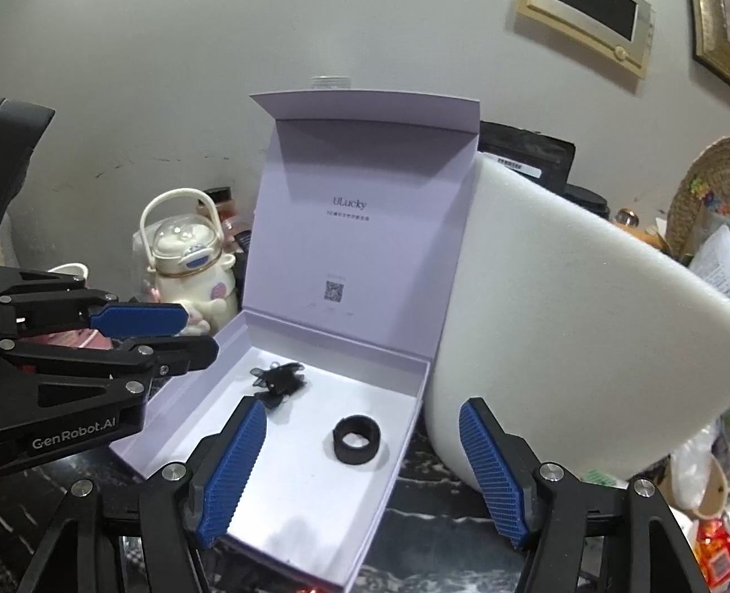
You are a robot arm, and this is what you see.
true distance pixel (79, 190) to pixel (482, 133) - 84.4 cm
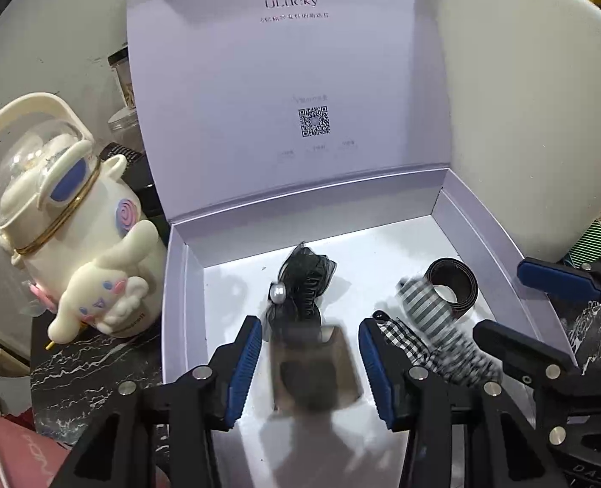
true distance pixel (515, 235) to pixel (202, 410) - 24.2 cm
